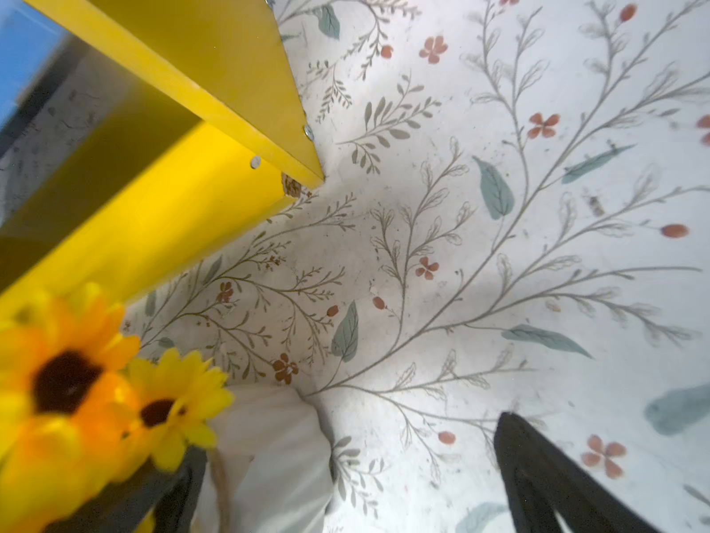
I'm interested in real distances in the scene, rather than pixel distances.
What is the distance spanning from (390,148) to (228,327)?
0.167 meters

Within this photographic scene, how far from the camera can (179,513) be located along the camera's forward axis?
0.083 metres

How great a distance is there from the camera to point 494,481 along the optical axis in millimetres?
140

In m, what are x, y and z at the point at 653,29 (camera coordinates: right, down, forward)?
(0.138, -0.102, 0.135)

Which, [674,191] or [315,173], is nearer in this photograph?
[674,191]

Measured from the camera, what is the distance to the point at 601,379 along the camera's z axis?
0.128 meters

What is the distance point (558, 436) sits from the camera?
13.2 cm

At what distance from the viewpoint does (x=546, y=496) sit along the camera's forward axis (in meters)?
0.073

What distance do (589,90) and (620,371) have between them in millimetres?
123

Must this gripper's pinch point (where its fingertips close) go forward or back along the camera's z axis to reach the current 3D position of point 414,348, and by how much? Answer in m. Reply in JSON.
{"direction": "forward", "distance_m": 0.068}

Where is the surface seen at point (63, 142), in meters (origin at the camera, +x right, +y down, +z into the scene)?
(-0.367, -0.145, 0.377)

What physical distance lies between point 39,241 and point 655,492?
56.7 centimetres

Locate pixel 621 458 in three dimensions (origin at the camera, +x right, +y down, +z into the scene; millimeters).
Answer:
(109, 73, 122)

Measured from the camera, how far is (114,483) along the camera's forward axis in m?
0.068

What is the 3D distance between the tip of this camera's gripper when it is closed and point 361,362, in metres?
0.081

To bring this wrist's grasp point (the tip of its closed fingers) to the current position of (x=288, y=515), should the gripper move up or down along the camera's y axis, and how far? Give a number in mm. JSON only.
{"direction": "down", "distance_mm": 61}

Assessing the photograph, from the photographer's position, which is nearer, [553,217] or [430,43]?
[553,217]

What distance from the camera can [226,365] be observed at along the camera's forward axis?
22.2cm

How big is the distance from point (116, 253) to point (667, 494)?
40.3 centimetres

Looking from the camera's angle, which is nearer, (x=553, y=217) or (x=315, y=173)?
(x=553, y=217)

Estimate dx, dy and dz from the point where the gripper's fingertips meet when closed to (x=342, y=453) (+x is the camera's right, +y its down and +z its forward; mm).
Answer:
(-9, 52, 79)

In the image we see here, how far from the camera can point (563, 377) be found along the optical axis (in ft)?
0.439

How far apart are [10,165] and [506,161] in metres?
0.671

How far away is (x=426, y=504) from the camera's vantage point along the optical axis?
0.152 metres

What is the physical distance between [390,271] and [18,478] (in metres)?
0.150
